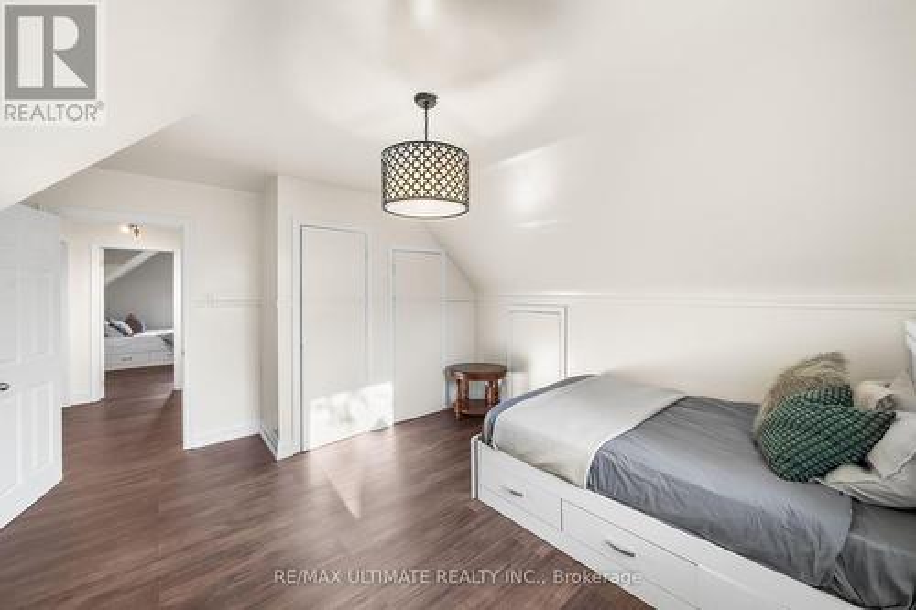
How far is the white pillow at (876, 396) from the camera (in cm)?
150.3
